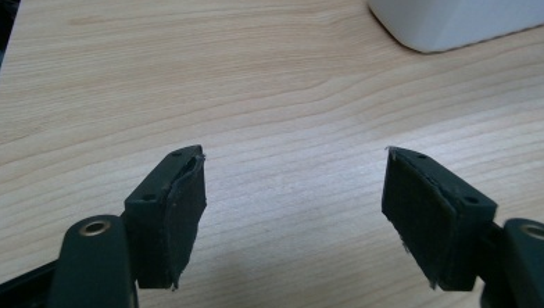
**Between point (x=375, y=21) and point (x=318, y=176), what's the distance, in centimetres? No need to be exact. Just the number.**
12

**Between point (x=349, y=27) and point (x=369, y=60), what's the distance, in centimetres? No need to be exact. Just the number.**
3

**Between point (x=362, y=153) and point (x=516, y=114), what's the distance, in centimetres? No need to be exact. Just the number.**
9

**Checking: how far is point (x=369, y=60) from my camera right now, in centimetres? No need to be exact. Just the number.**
18

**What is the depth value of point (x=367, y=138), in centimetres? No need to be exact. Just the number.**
15

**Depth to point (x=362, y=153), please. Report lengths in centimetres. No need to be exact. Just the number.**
15

